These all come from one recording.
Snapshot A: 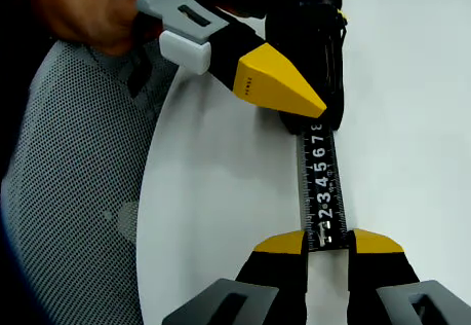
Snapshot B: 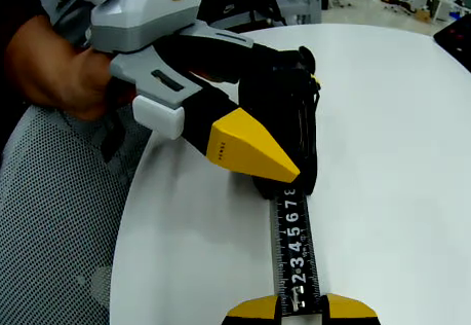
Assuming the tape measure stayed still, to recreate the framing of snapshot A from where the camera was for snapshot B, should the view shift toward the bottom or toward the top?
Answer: Toward the bottom.
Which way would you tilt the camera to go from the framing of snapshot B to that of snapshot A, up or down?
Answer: Down.
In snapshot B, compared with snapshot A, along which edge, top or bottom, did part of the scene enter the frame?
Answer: Top.
